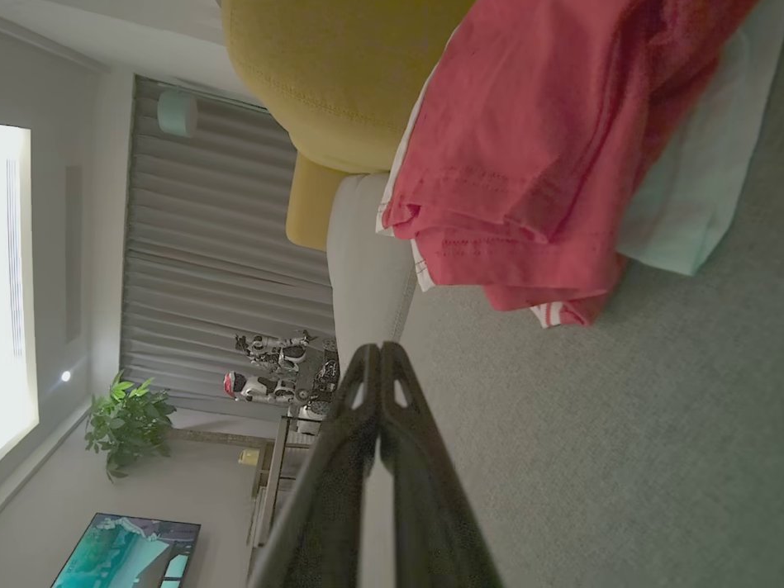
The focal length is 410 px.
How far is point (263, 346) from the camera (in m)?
3.710
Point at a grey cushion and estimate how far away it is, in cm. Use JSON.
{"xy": [387, 281], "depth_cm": 71.8}
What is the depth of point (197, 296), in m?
3.910
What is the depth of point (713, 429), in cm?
12.6
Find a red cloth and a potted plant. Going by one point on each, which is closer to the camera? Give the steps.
Red cloth: at (571, 74), depth ≈ 13.4 cm
Potted plant: at (127, 428), depth ≈ 325.6 cm
Depths: 13.4 < 325.6
Closer to the camera: red cloth
